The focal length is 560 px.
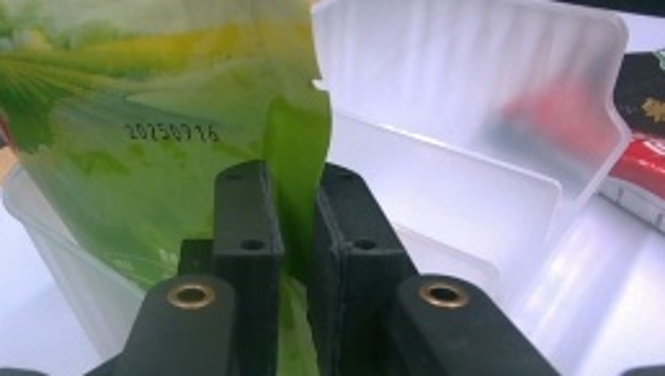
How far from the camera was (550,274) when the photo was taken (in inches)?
10.63

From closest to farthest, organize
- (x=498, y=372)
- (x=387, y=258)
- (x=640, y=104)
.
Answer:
(x=498, y=372)
(x=387, y=258)
(x=640, y=104)

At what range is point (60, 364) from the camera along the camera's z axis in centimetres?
21.5

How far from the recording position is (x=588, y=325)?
24.7 centimetres

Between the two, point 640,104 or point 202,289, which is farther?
point 640,104

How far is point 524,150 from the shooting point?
1.005 ft

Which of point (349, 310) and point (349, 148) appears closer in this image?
point (349, 310)

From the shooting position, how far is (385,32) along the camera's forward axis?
318 millimetres

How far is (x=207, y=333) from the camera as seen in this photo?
6.7 cm

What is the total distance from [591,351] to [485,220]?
0.225 feet

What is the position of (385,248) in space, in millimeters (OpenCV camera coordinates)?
(8, 9, 85)

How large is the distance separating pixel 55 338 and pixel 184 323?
0.635 ft

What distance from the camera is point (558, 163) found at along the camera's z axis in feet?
0.969

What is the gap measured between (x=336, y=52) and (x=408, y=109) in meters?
0.057

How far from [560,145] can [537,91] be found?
0.029 meters

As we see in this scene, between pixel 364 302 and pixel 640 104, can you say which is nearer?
pixel 364 302

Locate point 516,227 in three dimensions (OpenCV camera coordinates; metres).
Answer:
(0.069, 0.016, 0.225)

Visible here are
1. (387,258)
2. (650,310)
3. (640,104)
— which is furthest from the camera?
(640,104)

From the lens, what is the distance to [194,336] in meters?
0.066

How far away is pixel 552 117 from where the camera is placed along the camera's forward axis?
0.291 metres

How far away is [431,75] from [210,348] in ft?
0.901

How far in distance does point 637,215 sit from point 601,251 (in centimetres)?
2.8

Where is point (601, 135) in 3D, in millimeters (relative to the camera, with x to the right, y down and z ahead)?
(121, -23, 279)
